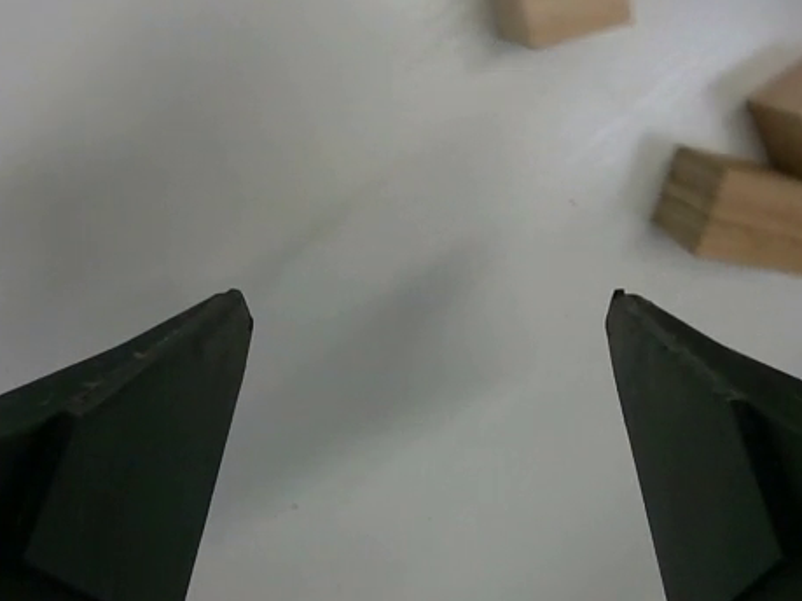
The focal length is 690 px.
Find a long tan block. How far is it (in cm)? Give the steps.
Position in the image: (731, 210)
Endpoints: (750, 265), (777, 173)
Apparent size = √((777 − 750)² + (265 − 173)²) = 96 px
Actual size ≈ 3.0 cm
Depth = focal length × actual size / apparent size = 690 × 3.0 / 96 = 21.6 cm
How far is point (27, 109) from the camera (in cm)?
18.9
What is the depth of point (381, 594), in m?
0.270
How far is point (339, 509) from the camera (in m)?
0.253
